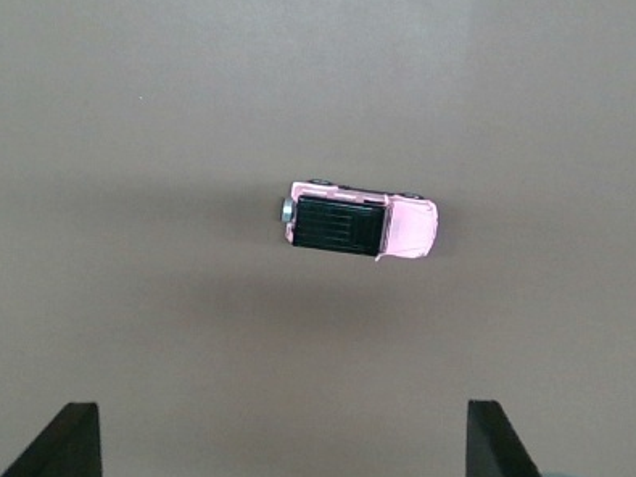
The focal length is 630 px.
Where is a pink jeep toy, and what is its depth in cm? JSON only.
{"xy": [335, 218], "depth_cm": 49.2}
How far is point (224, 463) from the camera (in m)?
0.57
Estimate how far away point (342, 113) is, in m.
0.53
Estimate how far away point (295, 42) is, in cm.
51.8
